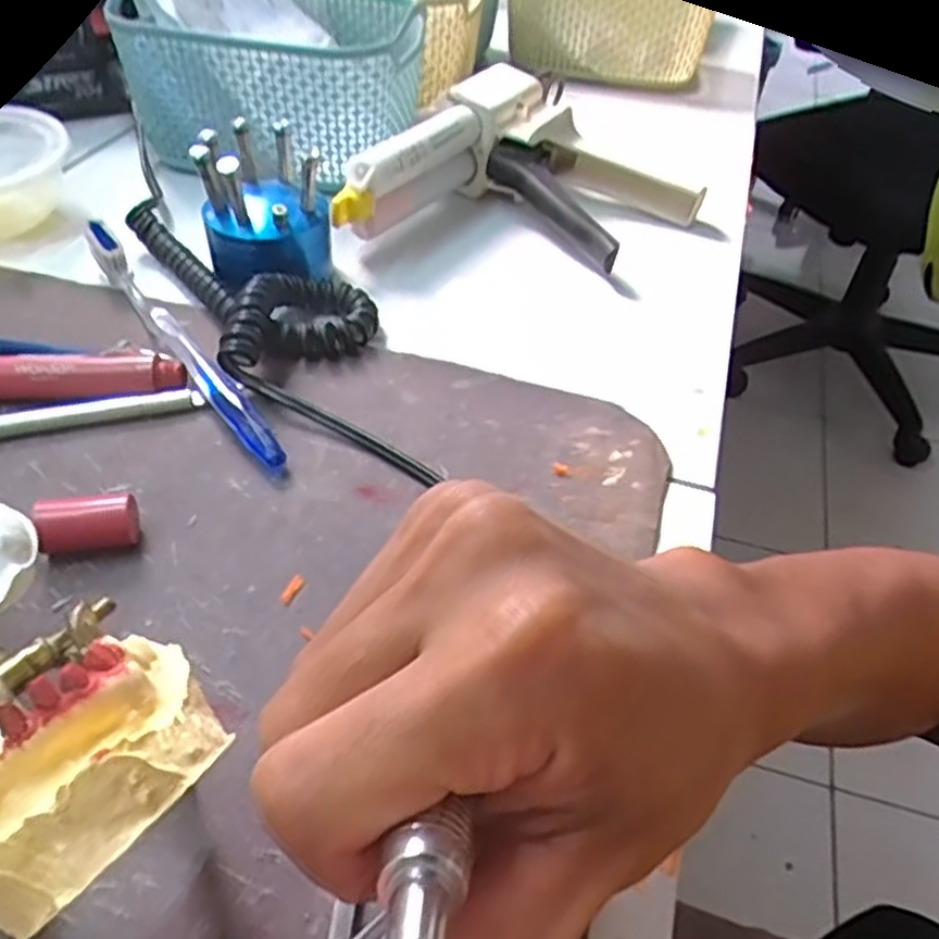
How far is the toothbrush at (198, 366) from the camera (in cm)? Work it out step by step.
Opposite edges: (86, 230), (287, 473)
True size across the line of sight ~ 13.5 cm
Apparent size = sqrt((287 - 86)**2 + (473 - 230)**2) = 315 px
Focal length ~ 800 px
Distance = focal length * true size / apparent size = 800 * 13.5 / 315 = 34.3 cm
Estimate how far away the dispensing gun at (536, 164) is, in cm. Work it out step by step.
Opposite edges: (347, 164), (699, 211)
True size across the line of sight ~ 19.2 cm
Apparent size = sqrt((699 - 347)**2 + (211 - 164)**2) = 355 px
Distance = focal length * true size / apparent size = 800 * 19.2 / 355 = 43.3 cm
